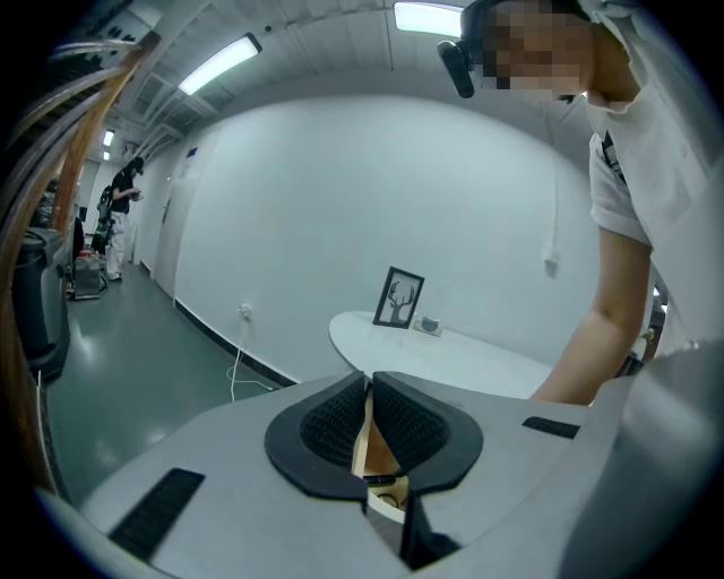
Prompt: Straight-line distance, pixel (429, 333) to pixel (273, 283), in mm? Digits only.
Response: 939

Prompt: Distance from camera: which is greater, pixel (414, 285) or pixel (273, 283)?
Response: pixel (273, 283)

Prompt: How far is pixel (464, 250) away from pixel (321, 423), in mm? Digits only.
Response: 928

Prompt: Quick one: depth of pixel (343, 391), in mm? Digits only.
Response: 82

